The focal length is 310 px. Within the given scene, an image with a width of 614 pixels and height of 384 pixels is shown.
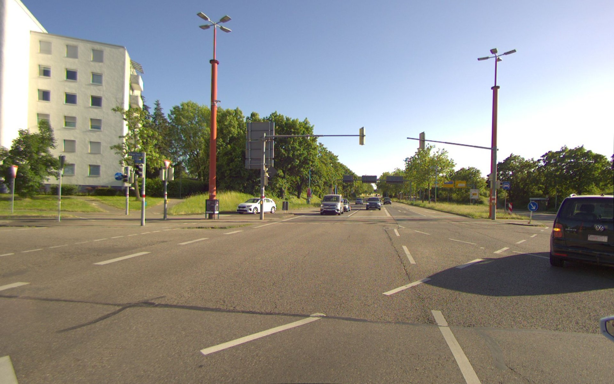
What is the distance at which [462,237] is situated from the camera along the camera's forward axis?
37.2 feet

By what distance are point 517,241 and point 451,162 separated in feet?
170

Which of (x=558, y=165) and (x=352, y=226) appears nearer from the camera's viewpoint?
(x=352, y=226)

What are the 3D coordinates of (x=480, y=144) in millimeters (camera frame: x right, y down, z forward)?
(12834, -3577, 23664)

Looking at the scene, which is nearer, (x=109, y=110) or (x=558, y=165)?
(x=109, y=110)

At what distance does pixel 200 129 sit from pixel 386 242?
65.3 meters

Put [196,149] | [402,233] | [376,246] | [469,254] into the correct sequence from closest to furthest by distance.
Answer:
1. [469,254]
2. [376,246]
3. [402,233]
4. [196,149]

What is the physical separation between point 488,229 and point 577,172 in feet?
189

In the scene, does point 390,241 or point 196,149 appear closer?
point 390,241

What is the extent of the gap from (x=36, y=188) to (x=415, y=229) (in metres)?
32.6

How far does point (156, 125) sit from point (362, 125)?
5614 centimetres

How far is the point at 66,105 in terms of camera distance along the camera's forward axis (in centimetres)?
3816

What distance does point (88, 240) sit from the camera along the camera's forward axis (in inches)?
369

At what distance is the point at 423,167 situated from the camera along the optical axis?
60122mm

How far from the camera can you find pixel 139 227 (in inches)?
515

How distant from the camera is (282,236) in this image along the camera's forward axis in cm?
1096

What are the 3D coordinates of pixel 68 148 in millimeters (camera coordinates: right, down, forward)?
(-29313, -5329, 38288)

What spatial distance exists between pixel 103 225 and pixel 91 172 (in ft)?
104

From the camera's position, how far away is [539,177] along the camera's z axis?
6651 centimetres

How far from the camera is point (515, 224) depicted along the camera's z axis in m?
17.1

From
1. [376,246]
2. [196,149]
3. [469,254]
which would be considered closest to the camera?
[469,254]

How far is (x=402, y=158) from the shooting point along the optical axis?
6039 cm

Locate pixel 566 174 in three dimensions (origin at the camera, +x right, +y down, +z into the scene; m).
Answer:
(45.51, -3.32, 55.62)
